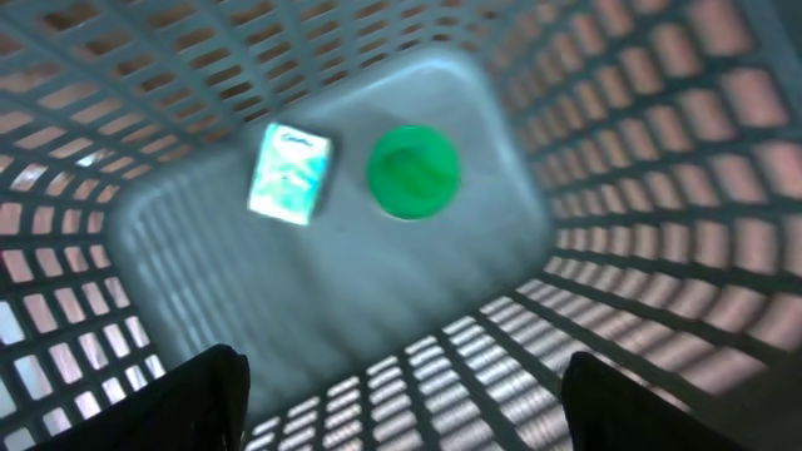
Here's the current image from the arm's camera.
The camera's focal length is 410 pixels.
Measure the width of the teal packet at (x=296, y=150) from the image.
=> roughly 5.5 centimetres
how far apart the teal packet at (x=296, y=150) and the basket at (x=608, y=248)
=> They're about 25.5 centimetres apart.
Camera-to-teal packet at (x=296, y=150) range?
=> Estimated at 33.4 centimetres.
